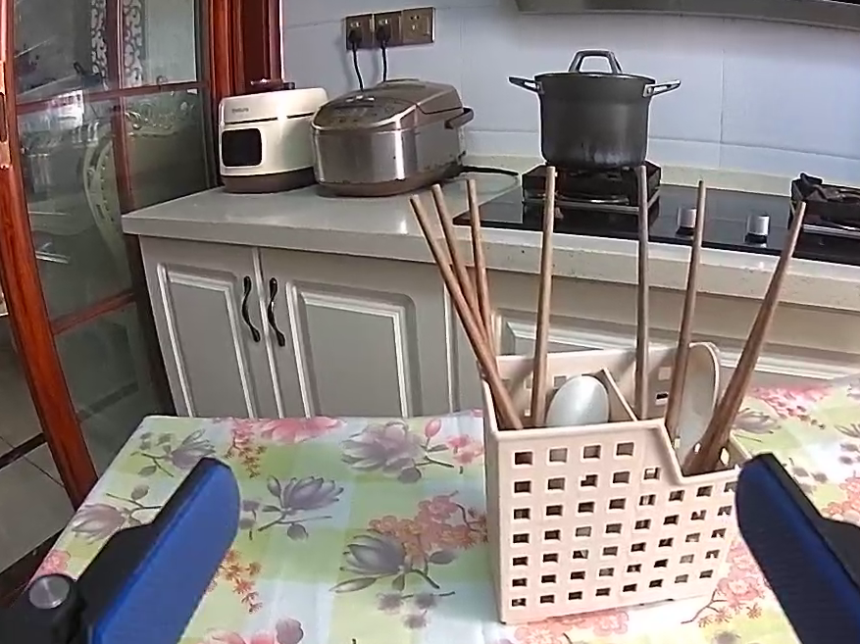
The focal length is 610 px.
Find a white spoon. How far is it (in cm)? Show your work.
Position in the image: (577, 403)
Endpoints: (550, 402), (609, 397)
Size in the image = √((609 − 550)² + (402 − 397)²) = 59 px
Real size ≈ 3.4 cm
Distance from the camera = focal length × real size ÷ size in the image = 610 × 3.4 ÷ 59 = 35.2 cm
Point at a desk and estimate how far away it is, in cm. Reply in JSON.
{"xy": [314, 640], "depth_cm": 31.5}
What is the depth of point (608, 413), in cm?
34.2
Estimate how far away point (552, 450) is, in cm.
28.4
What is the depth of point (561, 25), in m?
1.247
